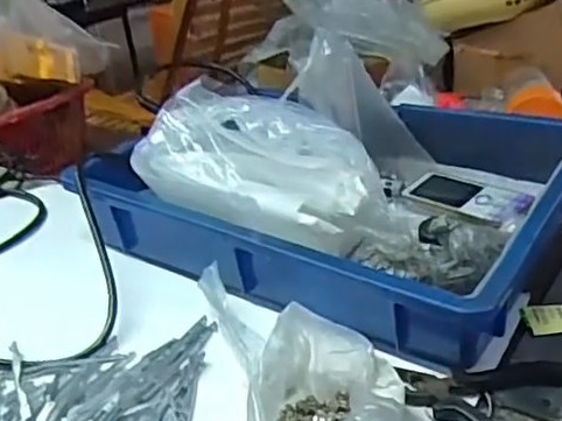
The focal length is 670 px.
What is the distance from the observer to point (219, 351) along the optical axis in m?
0.52

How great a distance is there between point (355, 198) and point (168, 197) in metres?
0.16

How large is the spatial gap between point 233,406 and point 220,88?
0.28 m

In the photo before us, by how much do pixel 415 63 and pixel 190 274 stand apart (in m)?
0.52

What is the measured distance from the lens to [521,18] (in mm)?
908

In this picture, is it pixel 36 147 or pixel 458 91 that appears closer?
pixel 458 91

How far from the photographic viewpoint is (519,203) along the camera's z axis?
599 mm

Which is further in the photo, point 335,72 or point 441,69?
point 441,69

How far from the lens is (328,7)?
1.08 metres

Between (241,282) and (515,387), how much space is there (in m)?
0.25

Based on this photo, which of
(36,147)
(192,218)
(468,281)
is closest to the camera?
(468,281)

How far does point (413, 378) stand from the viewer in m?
0.46

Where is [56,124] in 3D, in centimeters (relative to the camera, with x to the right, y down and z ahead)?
(-38.6, -14.6, 124.3)

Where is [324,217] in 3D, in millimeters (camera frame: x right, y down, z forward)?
(38, 6, 575)

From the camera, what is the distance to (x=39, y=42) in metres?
1.17

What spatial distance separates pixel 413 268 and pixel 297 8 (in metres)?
0.69

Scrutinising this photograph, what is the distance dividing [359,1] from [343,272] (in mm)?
674

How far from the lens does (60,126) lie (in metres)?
1.25

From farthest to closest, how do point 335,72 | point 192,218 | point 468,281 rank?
point 335,72, point 192,218, point 468,281

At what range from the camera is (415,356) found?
492 millimetres

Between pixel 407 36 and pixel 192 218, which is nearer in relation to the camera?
pixel 192 218

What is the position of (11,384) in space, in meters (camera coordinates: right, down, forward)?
(-0.199, 0.130, 0.516)

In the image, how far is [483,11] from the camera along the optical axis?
0.90 metres
